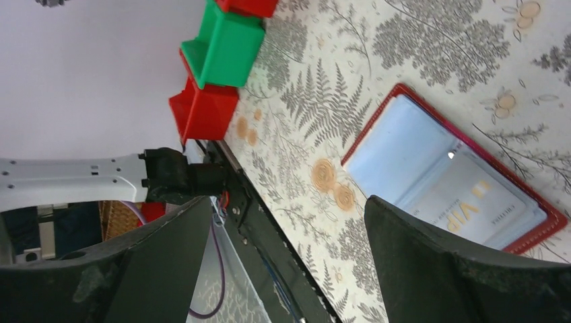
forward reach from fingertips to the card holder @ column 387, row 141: 4.1 inches
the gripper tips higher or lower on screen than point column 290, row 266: higher
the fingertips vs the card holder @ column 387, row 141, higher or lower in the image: lower
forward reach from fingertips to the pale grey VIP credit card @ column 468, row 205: 1.2 inches
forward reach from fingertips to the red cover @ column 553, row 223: 0.2 inches
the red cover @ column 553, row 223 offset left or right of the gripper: right by 6.5 inches
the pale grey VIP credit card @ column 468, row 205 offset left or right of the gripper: right by 5.2 inches
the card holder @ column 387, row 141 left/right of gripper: right
